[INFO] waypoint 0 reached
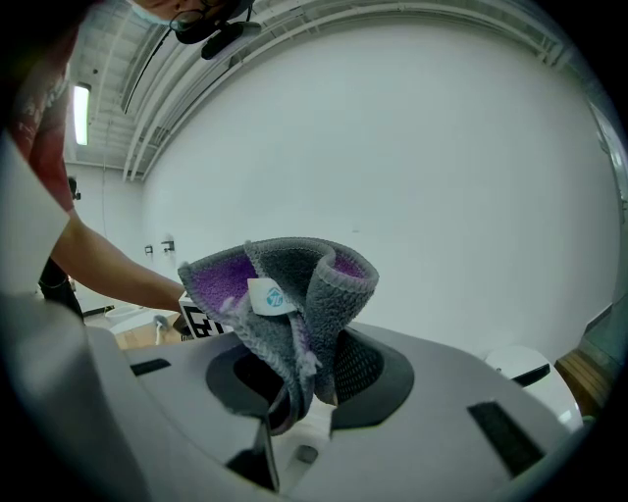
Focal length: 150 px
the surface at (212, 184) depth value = 83 cm
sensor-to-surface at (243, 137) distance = 72 cm
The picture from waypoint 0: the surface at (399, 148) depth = 45 cm
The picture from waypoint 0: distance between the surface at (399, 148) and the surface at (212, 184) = 107 cm
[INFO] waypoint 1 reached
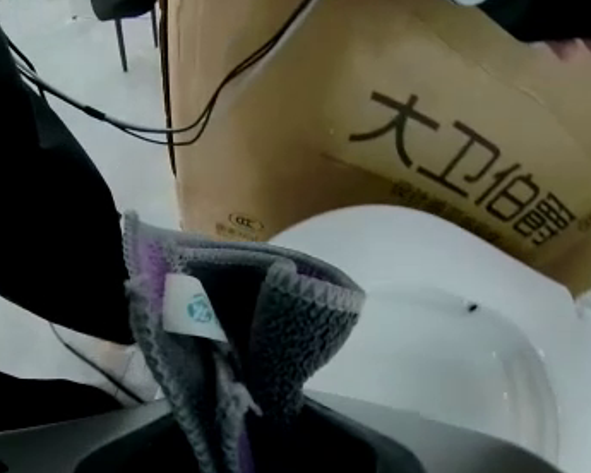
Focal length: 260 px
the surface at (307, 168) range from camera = 34 cm
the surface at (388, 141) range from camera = 29 cm
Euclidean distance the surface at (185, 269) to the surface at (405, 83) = 27 cm
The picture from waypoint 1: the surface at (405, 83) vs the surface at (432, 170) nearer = the surface at (405, 83)
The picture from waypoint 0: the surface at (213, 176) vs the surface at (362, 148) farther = the surface at (213, 176)
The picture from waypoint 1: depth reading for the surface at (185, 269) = 7 cm
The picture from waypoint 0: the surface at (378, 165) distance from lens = 49 cm
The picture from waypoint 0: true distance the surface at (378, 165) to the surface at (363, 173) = 6 cm
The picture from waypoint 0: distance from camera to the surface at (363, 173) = 51 cm
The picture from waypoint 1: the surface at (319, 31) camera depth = 22 cm
